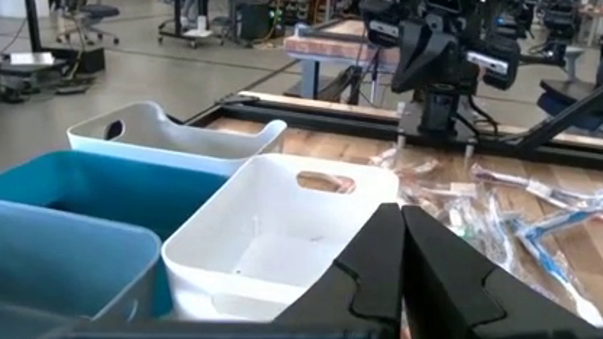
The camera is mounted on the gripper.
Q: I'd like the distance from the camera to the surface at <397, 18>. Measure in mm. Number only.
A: 516
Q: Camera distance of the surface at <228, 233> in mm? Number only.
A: 403
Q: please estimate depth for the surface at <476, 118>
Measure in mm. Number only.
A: 815
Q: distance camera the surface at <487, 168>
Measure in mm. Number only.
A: 658
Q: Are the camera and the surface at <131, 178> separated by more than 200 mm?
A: yes
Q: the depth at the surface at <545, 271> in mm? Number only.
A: 416
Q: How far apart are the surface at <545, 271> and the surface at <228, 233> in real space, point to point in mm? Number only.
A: 290
